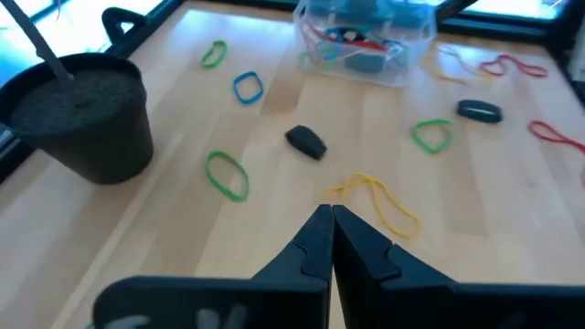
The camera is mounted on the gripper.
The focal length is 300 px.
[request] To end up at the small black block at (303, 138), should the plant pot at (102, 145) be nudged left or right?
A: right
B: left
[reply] A
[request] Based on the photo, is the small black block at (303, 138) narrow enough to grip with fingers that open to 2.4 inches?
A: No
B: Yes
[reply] B
